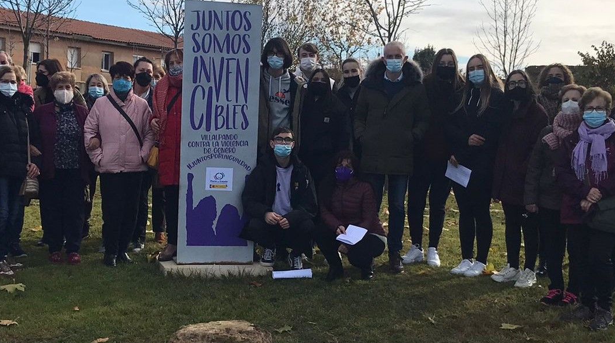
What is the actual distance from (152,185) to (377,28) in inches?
492

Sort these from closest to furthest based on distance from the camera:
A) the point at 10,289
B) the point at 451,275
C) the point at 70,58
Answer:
the point at 10,289, the point at 451,275, the point at 70,58

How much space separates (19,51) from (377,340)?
40.1 metres

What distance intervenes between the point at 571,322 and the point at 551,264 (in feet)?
2.39

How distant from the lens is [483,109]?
724 centimetres

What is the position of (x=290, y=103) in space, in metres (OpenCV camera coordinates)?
(-0.18, -0.69, 7.47)

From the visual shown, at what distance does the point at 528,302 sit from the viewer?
655 centimetres

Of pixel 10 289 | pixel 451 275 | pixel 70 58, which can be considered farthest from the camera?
pixel 70 58

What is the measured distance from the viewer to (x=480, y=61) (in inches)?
290

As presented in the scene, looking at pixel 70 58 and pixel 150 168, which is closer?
pixel 150 168

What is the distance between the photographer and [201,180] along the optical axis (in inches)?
285

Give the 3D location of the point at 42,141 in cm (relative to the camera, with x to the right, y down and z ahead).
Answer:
(-268, -31, 729)

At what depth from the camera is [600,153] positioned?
6077mm

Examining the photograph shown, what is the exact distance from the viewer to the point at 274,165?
714cm

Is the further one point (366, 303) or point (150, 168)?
point (150, 168)

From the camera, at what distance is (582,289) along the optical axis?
6.18 meters

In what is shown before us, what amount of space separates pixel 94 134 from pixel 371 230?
2.87 meters

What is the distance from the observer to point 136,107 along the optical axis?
288 inches

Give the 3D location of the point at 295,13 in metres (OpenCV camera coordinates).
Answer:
(-0.54, -6.75, 31.20)

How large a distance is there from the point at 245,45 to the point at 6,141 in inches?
97.0

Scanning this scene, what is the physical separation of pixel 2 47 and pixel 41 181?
35.4 m

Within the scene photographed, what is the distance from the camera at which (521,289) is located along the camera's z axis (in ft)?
22.9

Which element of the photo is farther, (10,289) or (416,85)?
(416,85)
